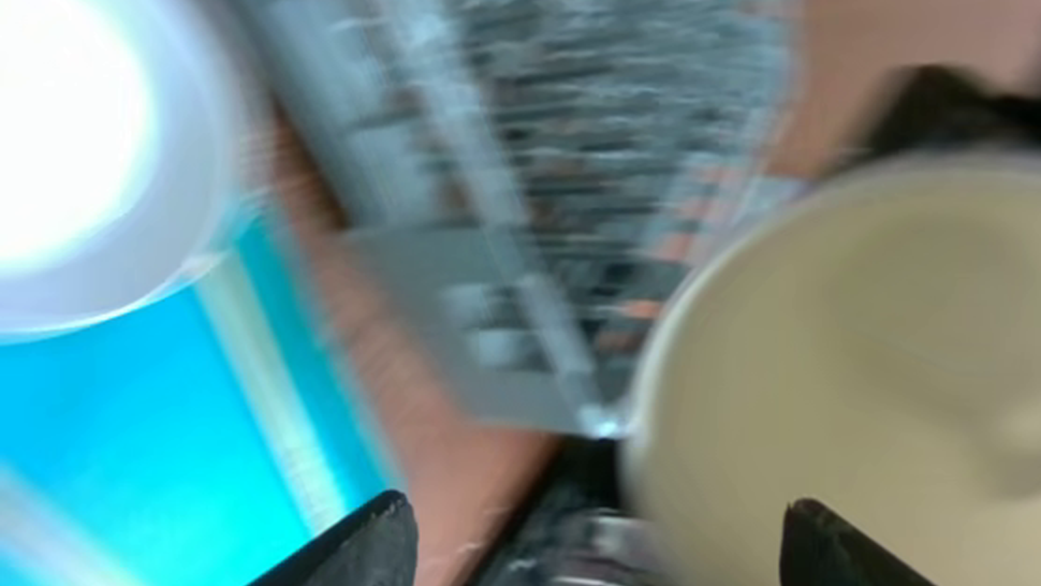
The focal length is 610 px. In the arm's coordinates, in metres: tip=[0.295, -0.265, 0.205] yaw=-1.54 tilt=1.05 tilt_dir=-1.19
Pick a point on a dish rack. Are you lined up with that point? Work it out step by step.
Dish rack: at (534, 107)
Where the gripper would land if it went straight down: (61, 351)
Offset right in the image ≈ 0.255 m
Offset up in the image ≈ 0.116 m
Image right, in the arm's axes = (cos(yaw), sin(yaw)) = (cos(-1.54), sin(-1.54)) = (0.031, -1.000)
Image up, in the arm's axes = (-sin(yaw), cos(yaw)) = (1.000, 0.031)
Move = offset right · image right + offset up · image up = 0.255 · (0.031, -1.000) + 0.116 · (1.000, 0.031) = (0.124, -0.251) m
Target = tip + move = (0.295, -0.265) + (0.124, -0.251) = (0.419, -0.516) m
Length of the move = √(0.124² + (-0.251)²) = 0.280 m
Lined up (within 0.02 m)? 0.280 ≥ 0.02, so no
